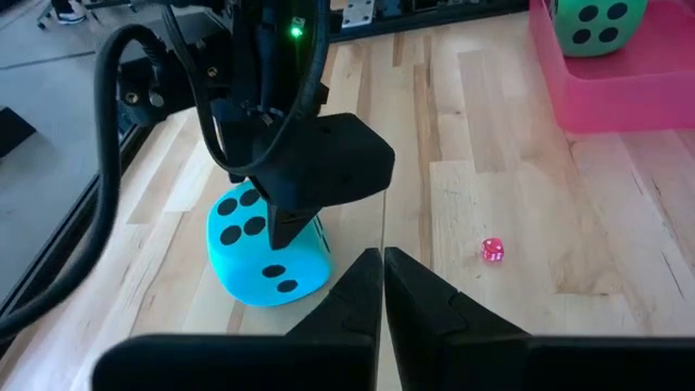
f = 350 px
In the wrist view, the vertical jog that puts the tool tip in line with the pink tray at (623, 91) is 4.0 cm up.
The along-axis distance from the fingertips to the green die works out to 32.1 cm.
In this image, the pink tray sits on the gripper's right.
The in-plane displacement between the gripper axis and the green die amounts to 25.5 cm to the right and 10.5 cm up.
